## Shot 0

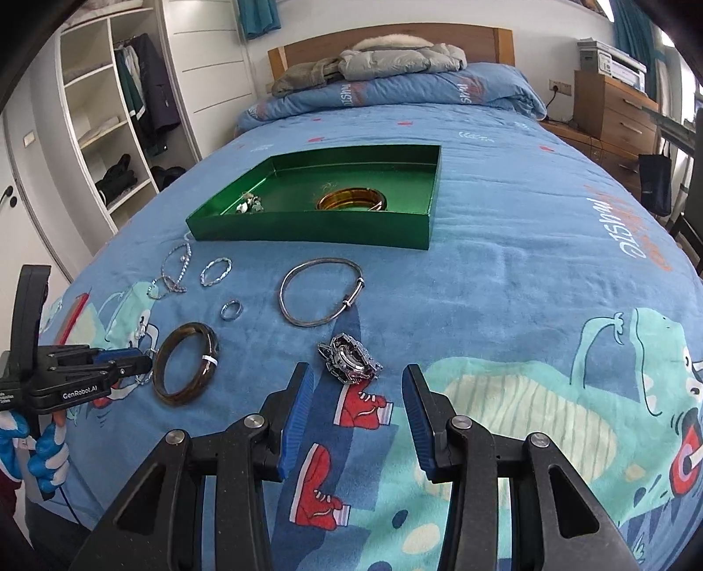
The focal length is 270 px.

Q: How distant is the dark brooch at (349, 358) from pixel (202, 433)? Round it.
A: 5in.
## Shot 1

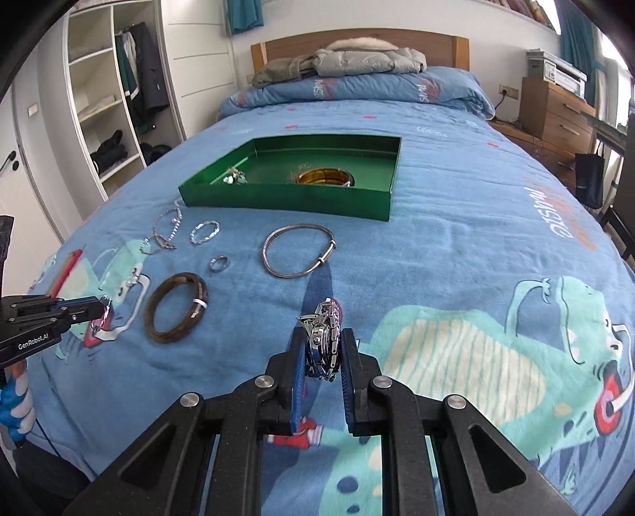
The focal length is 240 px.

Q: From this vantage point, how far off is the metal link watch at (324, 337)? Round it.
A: 4in.
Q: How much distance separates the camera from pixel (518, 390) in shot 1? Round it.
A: 5in.
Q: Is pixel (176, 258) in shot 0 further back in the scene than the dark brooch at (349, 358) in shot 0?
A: Yes.
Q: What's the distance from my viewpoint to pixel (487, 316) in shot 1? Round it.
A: 6in.
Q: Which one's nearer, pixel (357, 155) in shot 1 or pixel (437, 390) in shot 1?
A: Pixel (437, 390) in shot 1.
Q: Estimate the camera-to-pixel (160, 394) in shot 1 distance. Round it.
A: 6in.
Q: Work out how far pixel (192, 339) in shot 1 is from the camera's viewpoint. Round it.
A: 7in.
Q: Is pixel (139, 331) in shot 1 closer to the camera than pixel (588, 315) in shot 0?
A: No.
